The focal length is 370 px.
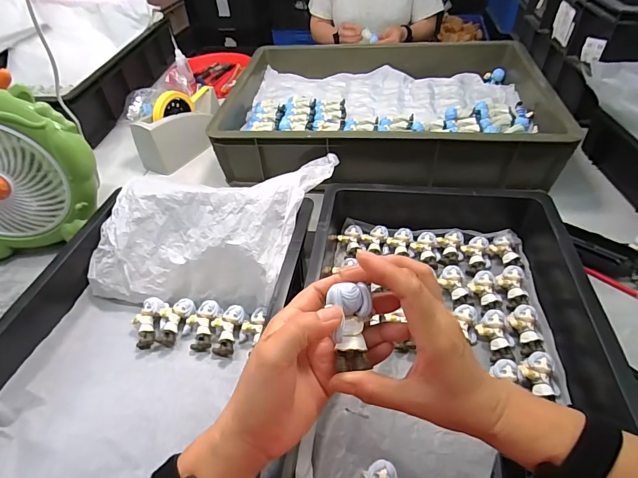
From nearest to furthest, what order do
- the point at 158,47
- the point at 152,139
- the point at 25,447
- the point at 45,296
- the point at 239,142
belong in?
1. the point at 25,447
2. the point at 45,296
3. the point at 239,142
4. the point at 152,139
5. the point at 158,47

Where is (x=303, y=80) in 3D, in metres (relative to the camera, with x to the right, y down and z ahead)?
(-0.034, -0.349, 0.823)

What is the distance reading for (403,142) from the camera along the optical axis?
614mm

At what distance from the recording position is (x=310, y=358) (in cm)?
26.7

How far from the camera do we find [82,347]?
44.6 centimetres

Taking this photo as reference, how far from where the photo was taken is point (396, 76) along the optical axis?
31.22 inches

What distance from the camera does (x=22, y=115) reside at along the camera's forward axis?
453 mm

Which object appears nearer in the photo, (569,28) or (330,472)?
(330,472)

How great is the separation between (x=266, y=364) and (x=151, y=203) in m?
0.34

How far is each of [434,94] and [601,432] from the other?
0.65 metres

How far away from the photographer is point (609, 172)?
23.24 inches

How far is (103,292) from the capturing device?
1.592ft

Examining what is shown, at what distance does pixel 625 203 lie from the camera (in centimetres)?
55.1

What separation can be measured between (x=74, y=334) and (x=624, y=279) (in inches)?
26.96

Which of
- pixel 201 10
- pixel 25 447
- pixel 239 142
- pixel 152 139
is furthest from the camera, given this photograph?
pixel 201 10

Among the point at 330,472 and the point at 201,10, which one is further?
the point at 201,10

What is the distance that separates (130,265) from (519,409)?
0.45m

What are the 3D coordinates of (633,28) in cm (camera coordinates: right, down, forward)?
(45.1, -30.2, 53.6)

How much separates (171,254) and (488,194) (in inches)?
16.83

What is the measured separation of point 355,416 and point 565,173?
1.698ft

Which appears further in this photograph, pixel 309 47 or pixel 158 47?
pixel 158 47

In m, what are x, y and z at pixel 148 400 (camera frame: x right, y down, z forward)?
(-0.183, 0.174, 0.402)

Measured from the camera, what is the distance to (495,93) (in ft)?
2.36
